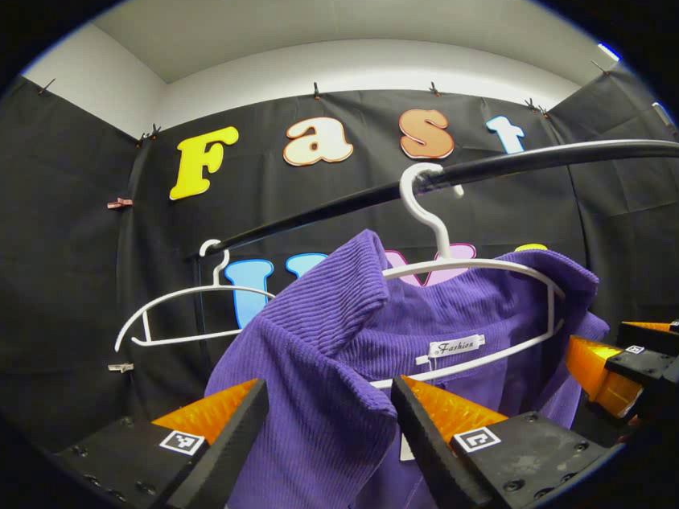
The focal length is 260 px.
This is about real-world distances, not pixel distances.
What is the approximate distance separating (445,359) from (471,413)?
113mm

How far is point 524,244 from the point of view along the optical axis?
0.697 metres

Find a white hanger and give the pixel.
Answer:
[451, 263]

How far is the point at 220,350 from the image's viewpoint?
2.350 feet

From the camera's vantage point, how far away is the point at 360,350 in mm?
182

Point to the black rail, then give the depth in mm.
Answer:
[512, 162], 155 mm

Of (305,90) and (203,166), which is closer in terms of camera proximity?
(203,166)

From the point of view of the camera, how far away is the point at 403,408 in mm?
107

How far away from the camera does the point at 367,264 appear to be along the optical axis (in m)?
0.154

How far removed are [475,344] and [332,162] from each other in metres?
0.755

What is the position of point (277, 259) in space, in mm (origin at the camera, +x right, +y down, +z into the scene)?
(-182, 16, 736)

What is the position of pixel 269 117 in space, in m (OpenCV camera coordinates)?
(-0.265, -0.608, 0.844)

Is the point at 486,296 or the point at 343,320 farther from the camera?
the point at 486,296

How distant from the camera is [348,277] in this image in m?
0.155

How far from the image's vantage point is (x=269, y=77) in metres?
1.111

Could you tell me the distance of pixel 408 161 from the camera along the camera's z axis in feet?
2.574

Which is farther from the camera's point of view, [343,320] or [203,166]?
[203,166]

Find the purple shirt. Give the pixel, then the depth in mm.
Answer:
(328, 387), 128 mm

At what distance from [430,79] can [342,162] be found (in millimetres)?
751

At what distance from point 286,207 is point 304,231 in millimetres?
110
